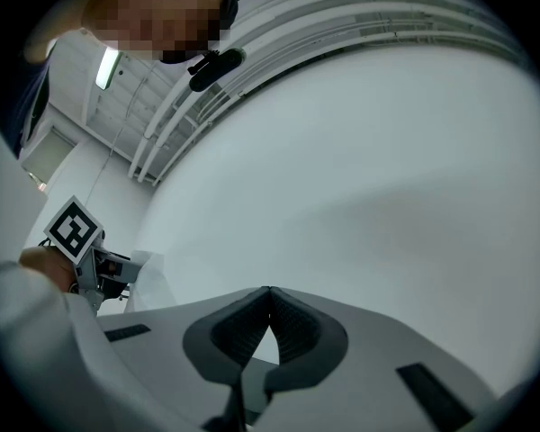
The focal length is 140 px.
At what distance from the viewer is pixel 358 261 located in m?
0.14

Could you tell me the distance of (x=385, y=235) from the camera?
0.428 feet

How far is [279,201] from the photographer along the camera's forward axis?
0.25 meters

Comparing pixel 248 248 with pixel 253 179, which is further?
pixel 253 179

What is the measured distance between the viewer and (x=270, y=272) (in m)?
0.20

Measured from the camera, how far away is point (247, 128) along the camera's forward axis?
54.4 centimetres

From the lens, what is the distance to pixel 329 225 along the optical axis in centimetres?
17.7

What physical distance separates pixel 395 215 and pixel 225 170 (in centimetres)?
47.2

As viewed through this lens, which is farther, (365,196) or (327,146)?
(327,146)

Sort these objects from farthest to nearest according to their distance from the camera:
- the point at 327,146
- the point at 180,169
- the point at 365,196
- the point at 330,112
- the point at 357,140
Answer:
the point at 180,169, the point at 330,112, the point at 327,146, the point at 357,140, the point at 365,196

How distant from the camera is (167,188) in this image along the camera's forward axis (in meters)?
1.02

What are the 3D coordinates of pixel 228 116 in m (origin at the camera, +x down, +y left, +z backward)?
(-0.831, 0.354, -0.975)

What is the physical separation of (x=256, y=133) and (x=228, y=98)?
0.95m

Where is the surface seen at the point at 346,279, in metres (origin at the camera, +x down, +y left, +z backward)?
(0.074, -0.089, -0.136)

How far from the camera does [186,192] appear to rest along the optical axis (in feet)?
2.01

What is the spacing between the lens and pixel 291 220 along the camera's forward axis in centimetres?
21.7

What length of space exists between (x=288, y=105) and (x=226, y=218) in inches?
19.15

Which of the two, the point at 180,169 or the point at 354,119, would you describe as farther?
the point at 180,169

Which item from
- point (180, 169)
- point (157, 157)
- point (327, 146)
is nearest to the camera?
point (327, 146)

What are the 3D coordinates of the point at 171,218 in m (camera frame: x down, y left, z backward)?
(0.009, 0.491, -0.598)

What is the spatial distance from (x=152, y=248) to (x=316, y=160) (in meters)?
0.92

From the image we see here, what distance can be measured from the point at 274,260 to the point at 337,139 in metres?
0.26

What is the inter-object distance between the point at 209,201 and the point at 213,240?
159 millimetres
